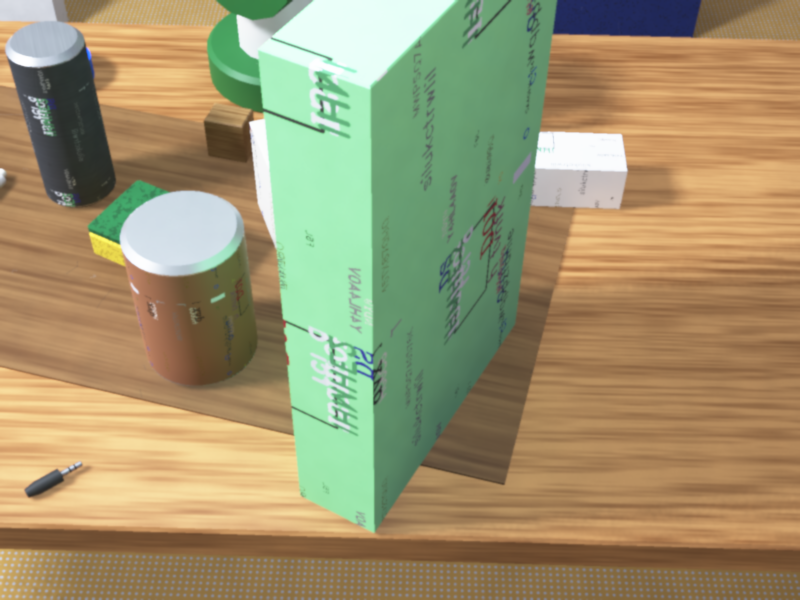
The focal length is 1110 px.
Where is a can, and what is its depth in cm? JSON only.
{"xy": [62, 112], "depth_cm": 77.5}
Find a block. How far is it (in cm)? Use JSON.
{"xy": [229, 132], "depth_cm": 86.2}
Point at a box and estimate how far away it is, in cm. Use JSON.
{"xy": [397, 222], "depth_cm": 49.9}
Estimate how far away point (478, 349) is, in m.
0.704
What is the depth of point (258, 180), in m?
0.818
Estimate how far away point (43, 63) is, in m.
0.746
